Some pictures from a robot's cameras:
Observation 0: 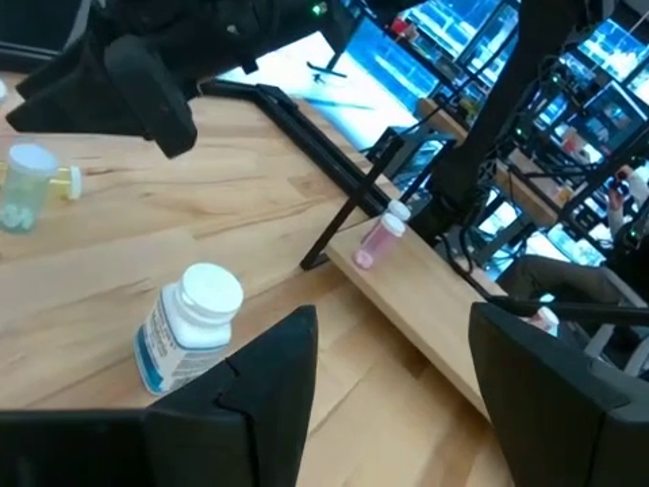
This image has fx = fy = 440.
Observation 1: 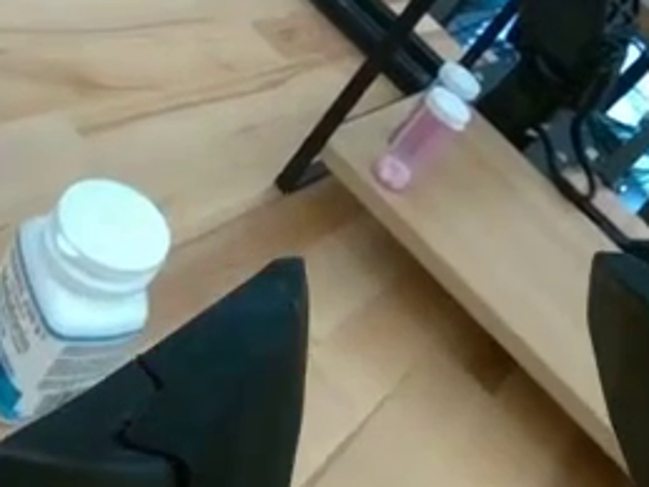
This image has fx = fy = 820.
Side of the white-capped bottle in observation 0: left.
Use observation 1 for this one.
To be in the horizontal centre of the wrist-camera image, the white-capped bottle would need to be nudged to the right.
